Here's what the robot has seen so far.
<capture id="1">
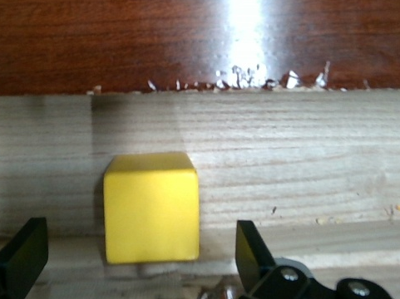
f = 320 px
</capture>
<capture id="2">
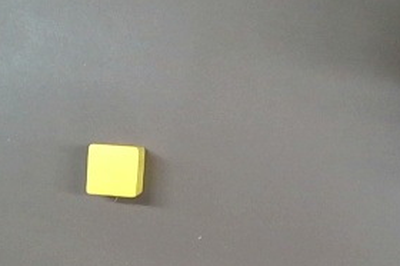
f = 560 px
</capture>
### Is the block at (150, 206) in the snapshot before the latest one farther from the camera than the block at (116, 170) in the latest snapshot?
No

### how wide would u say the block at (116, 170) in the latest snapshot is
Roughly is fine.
6 centimeters

